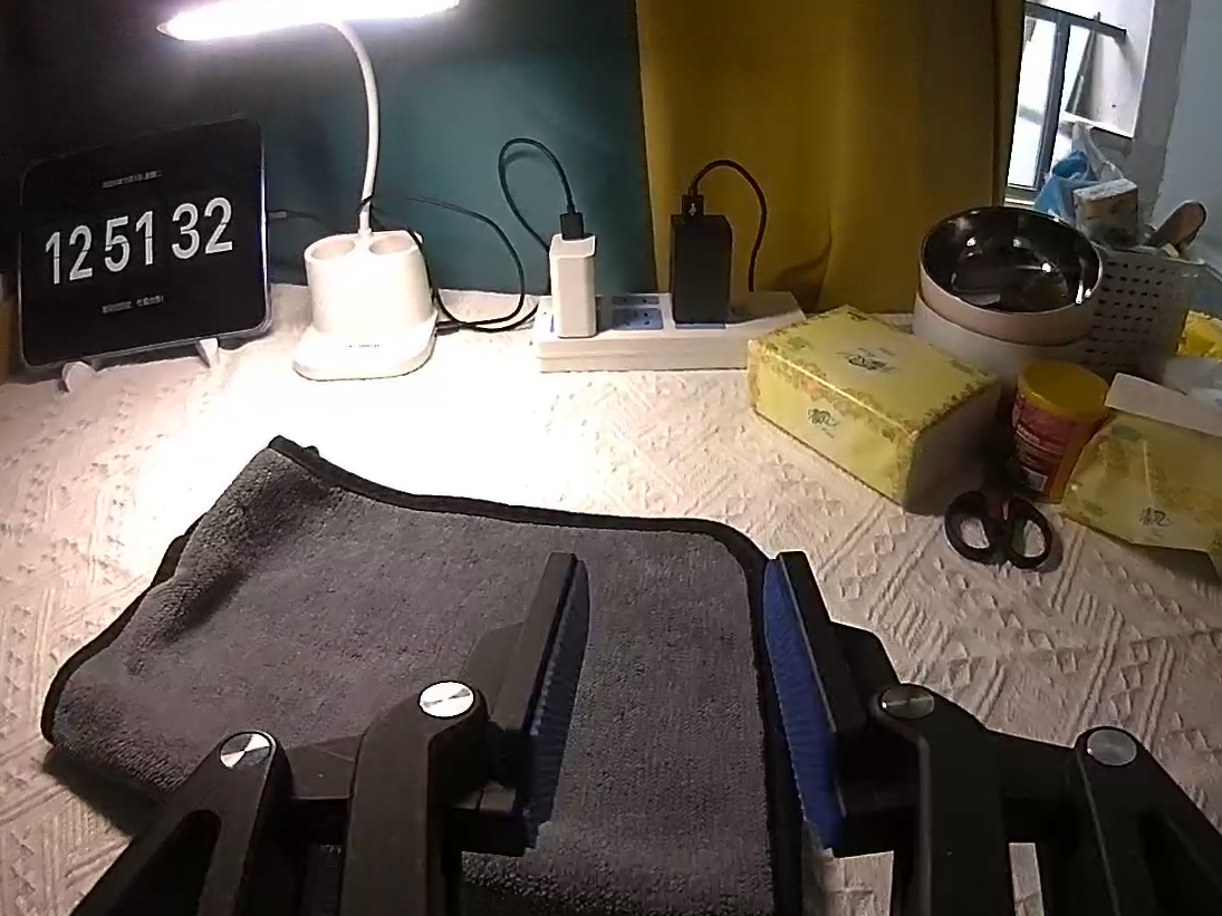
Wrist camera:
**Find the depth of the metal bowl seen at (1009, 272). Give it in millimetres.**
400 millimetres

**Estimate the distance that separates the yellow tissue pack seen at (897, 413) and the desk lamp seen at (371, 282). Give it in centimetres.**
35.9 centimetres

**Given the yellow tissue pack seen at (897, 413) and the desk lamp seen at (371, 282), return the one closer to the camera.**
the yellow tissue pack

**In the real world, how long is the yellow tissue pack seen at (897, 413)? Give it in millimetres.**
146 millimetres

